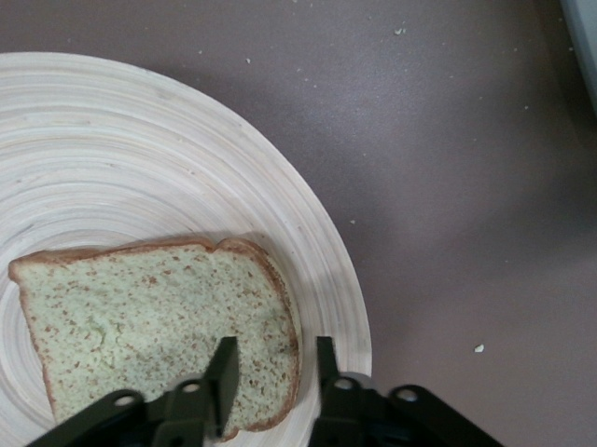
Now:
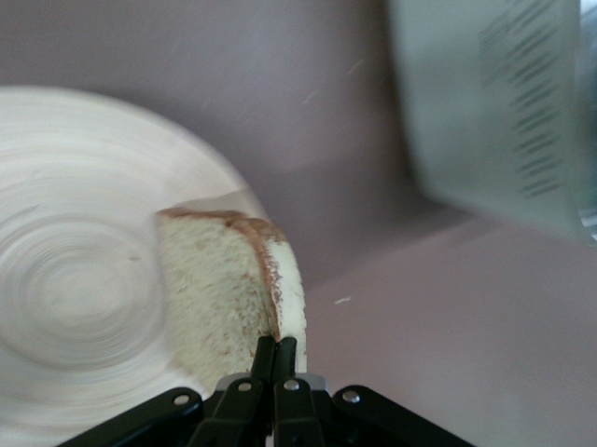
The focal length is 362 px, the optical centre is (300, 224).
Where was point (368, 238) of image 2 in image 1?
[515, 249]
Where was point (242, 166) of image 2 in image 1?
[303, 145]
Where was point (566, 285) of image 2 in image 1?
out of view
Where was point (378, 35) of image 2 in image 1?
out of view
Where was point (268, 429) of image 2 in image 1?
on the gripper
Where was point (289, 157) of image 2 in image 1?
[372, 127]
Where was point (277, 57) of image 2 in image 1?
out of view
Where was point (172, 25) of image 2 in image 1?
out of view
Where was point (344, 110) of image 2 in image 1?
[454, 45]
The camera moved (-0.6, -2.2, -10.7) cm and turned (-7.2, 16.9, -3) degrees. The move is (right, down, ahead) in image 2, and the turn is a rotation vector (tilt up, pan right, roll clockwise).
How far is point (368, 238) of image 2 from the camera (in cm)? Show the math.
Same point in image 1: (515, 249)
Lens distortion: small
Without the rotation = (515, 249) rotated by (7.2, -16.9, 3) degrees = (388, 210)
Parallax in y = 210 − 238 = -28 px
Pixels from centre = 210 − 224 = -14 px
Depth = (focal length × move down − pixels from centre × move ahead) ÷ parallax = (362 × (-2.2) − (-14) × (-10.7)) ÷ (-28) = (-796.4 − 149.8) ÷ (-28) = -946.2 ÷ (-28) = 33.8 cm
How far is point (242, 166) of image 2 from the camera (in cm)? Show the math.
Same point in image 1: (303, 145)
Lens distortion: small
Without the rotation = (303, 145) rotated by (7.2, -16.9, 3) degrees = (197, 88)
Parallax in y = 88 − 166 = -78 px
Pixels from centre = 88 − 224 = -136 px
Depth = (focal length × move down − pixels from centre × move ahead) ÷ parallax = (362 × (-2.2) − (-136) × (-10.7)) ÷ (-78) = (-796.4 − 1455.2) ÷ (-78) = -2251.6 ÷ (-78) = 28.9 cm
